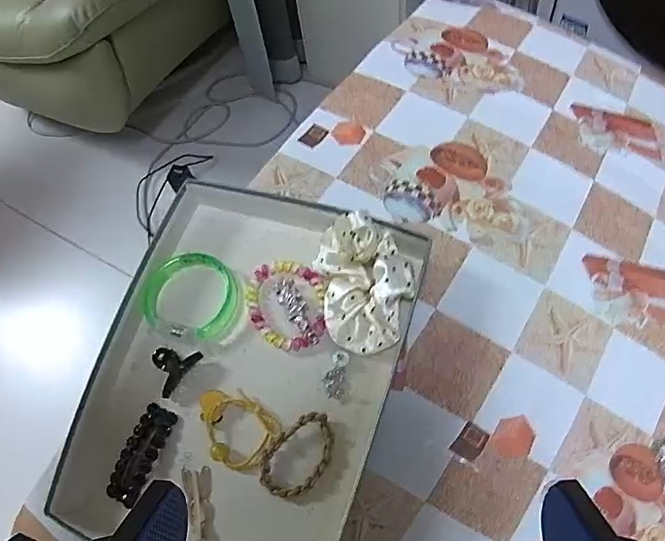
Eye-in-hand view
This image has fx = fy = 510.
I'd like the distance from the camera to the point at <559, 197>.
16.6 inches

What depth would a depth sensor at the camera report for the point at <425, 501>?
12.7 inches

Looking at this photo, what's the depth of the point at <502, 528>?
12.0 inches

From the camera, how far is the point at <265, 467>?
13.0 inches

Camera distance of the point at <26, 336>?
41.7 inches

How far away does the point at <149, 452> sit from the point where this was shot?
13.4 inches

